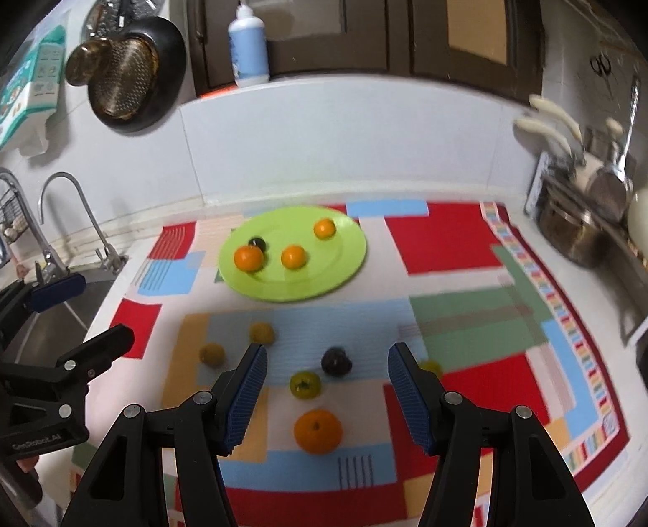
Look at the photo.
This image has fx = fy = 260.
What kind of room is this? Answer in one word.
Kitchen
Is the green plate at (x=341, y=267) more than 200 millimetres from where the picture was taken?
yes
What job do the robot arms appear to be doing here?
Putting fruit onto a plate
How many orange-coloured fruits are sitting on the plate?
There are three orange-coloured fruits on the plate.
